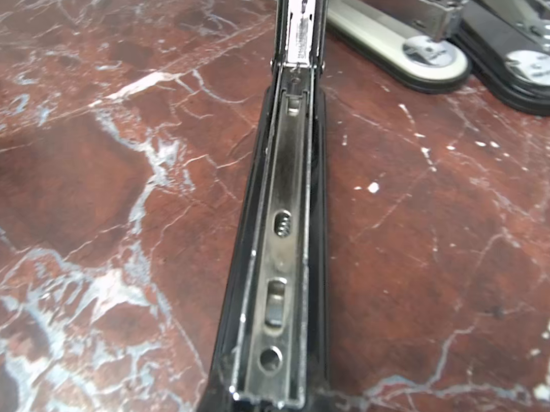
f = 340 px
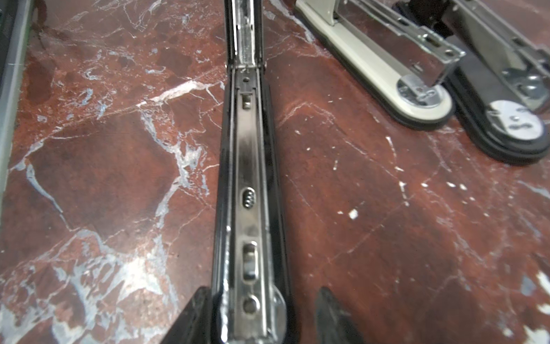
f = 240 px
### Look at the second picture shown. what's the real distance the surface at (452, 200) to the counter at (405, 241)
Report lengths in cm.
3.7 cm.

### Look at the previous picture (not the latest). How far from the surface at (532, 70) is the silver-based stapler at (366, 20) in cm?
9.1 cm.

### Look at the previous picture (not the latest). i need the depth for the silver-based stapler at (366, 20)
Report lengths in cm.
20.6 cm.

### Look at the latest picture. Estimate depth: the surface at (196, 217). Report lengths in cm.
12.6 cm.

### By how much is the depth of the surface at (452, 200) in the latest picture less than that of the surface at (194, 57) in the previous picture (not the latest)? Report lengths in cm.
7.4 cm.

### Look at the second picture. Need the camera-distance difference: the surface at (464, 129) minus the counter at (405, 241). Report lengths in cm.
3.3 cm.

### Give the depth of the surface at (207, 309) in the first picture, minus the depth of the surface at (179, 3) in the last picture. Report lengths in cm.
-9.9 cm.

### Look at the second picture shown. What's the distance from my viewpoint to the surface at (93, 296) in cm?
10.7 cm.

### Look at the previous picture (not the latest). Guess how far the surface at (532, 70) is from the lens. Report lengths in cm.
17.6 cm.

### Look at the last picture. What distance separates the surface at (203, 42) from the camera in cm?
19.6 cm.

